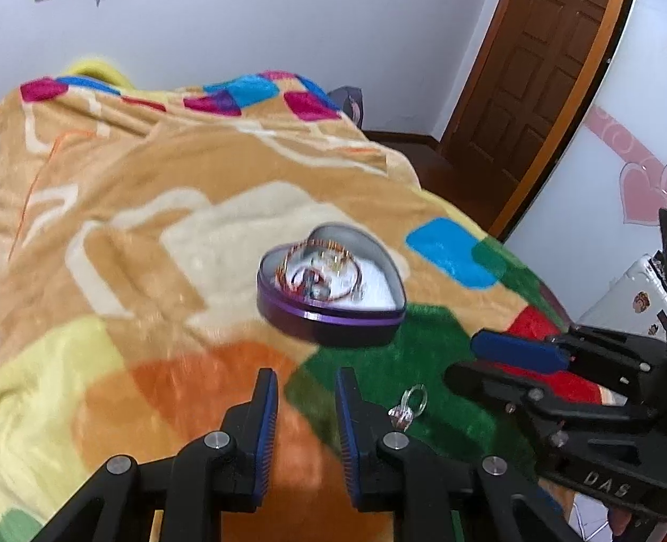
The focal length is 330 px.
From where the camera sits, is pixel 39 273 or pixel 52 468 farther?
pixel 39 273

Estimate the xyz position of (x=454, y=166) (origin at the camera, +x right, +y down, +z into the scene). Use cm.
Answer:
(82.9, -72.3, 205.2)

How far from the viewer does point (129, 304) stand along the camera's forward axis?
0.603 ft

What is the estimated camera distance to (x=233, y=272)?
0.24 metres

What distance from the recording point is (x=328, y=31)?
1234 millimetres

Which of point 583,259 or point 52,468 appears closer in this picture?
point 52,468

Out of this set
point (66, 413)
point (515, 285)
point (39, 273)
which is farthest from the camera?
point (515, 285)

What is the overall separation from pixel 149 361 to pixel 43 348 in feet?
0.23

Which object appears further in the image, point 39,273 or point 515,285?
point 515,285

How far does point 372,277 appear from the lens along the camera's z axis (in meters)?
0.24

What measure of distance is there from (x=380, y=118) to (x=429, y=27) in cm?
66.9

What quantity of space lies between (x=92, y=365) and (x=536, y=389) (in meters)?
0.21

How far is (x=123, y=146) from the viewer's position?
0.34 meters

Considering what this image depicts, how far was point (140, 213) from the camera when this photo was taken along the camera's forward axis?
25.0 cm

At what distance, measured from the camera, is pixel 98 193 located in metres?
0.25

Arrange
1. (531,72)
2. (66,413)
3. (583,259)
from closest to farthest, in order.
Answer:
(66,413) → (583,259) → (531,72)

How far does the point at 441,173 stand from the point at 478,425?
1979 millimetres

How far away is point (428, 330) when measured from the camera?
23.7 cm

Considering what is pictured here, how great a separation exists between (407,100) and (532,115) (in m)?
0.77

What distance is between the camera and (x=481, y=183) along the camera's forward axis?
1.88m

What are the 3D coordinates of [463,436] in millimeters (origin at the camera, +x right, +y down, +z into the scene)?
(87, 104, 180)

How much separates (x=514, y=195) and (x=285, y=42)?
3.788ft

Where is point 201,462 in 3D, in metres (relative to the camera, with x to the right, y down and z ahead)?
(-0.031, 0.045, 0.063)
